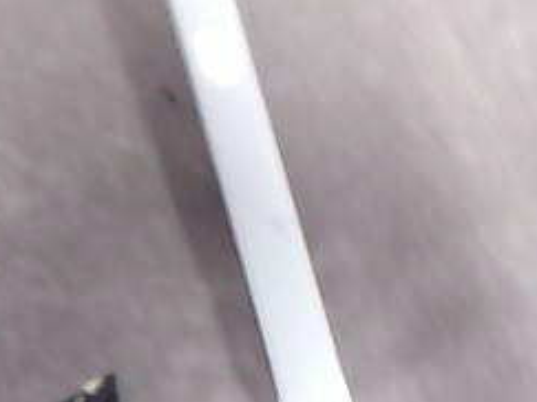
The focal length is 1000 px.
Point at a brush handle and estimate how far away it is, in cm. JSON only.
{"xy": [314, 400], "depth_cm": 28.1}
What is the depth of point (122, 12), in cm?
31.9
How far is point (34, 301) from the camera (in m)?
0.281
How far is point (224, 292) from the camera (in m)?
0.292
